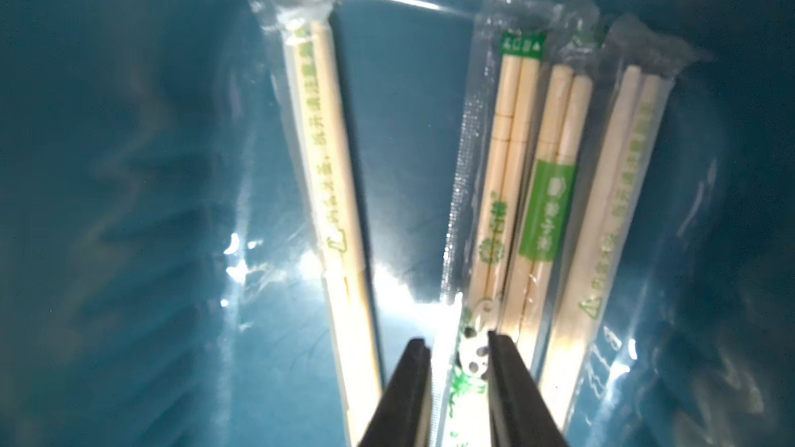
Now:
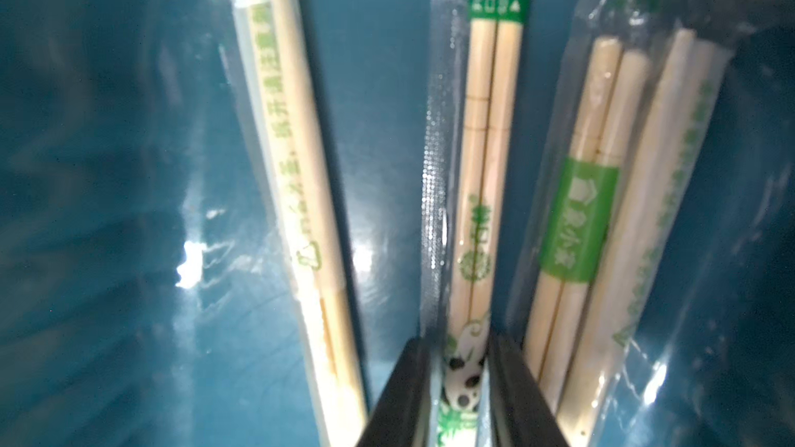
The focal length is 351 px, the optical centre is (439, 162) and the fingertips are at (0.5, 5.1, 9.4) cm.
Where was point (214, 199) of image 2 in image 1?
[259, 196]
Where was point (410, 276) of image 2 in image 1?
[419, 262]
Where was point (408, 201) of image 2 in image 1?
[416, 198]
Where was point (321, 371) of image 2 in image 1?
[342, 342]
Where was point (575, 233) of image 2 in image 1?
[551, 221]
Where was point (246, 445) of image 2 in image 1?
[276, 411]
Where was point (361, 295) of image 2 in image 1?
[376, 277]
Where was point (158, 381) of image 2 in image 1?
[207, 349]
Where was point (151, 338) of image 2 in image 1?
[206, 310]
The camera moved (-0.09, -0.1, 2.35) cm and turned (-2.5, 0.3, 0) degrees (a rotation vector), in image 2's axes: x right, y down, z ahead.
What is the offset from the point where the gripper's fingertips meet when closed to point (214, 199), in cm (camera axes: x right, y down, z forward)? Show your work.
Match in image 1: (259, 196)
Lens distortion: small
Corrected for the turn = (259, 196) rotated by (2.5, -0.3, 0) degrees = (257, 181)
Disparity in x = 257 - 214 = 43 px
Pixels from centre = 257 - 439 = -182 px
Depth = (focal length * move right - pixels from centre * move ahead) / disparity = (351 * (-0.09) - (-182) * 2.35) / 43 = (-31.59 - (-427.7)) / 43 = 396.11 / 43 = 9.2 cm
Right of the camera = (x - centre x) * depth / focal length = (214 - 439) * 9.2 / 351 = -5.9 cm
Down from the camera = (y - centre y) * depth / focal length = (199 - 162) * 9.2 / 351 = 1.0 cm
Offset = (right, down, depth) - fingertips = (-5.9, 1.0, 9.2) - (0.5, 5.1, 9.4) = (-6.4, -4.1, -0.2) cm
Between the fingers? no
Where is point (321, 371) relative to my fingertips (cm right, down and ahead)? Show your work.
Match in image 1: (342, 342)
Lens distortion: small
Corrected for the turn = (342, 342) rotated by (2.5, -0.3, 0) degrees = (342, 323)
Disparity in y = 323 - 371 = -48 px
Pixels from centre = 323 - 162 = 161 px
Depth = (focal length * move down - pixels from centre * move ahead) / disparity = (351 * (-0.1) - 161 * 2.35) / (-48) = (-35.1 - 378.35) / (-48) = -413.45 / (-48) = 8.6 cm
Right of the camera: about -2.9 cm
Down from the camera: about 4.8 cm
Offset = (right, down, depth) - fingertips = (-2.9, 4.8, 8.6) - (0.5, 5.1, 9.4) = (-3.4, -0.3, -0.8) cm
Between the fingers? maybe
